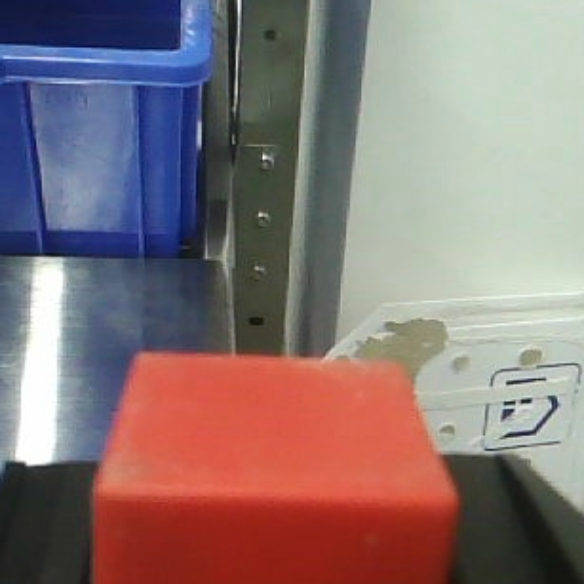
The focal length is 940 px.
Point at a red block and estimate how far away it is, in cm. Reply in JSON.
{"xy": [278, 499], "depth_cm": 8.7}
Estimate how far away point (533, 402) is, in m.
0.958
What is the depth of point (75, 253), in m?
0.622
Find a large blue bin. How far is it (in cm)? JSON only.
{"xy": [27, 126], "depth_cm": 56.3}
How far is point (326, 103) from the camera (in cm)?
86.4
